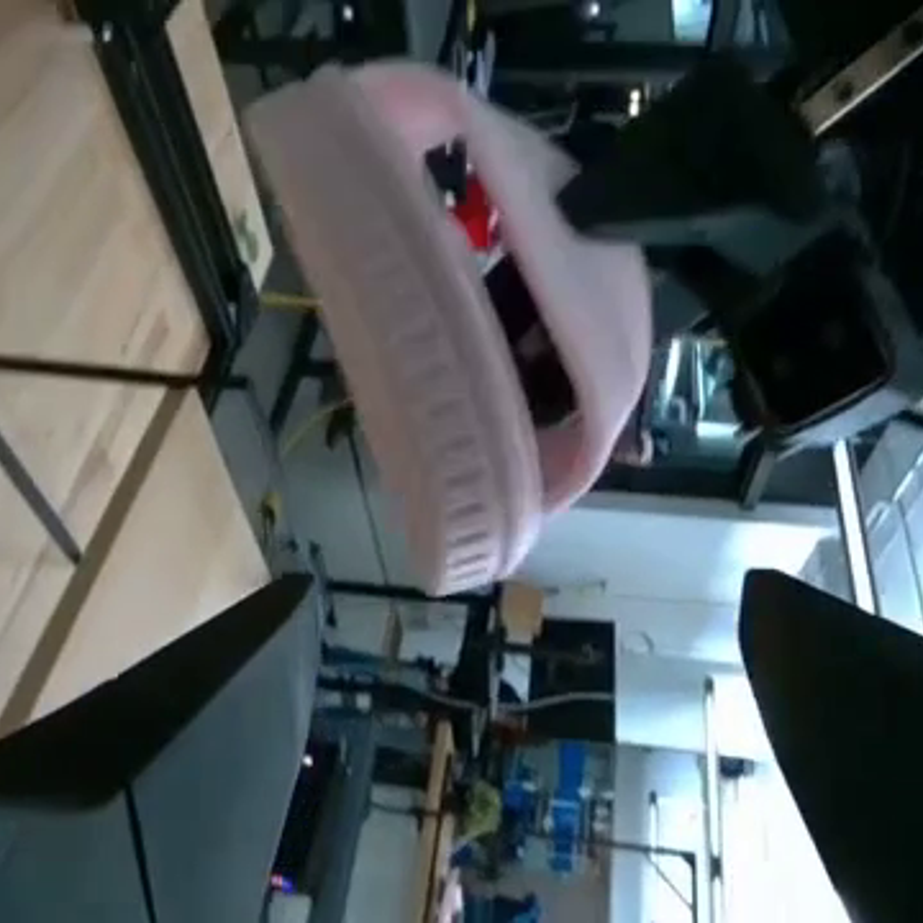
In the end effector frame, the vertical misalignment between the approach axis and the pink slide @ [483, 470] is 0.002m up.
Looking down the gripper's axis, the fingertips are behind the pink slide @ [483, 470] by 0.043m.
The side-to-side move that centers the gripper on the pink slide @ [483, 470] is 0.007m to the left.
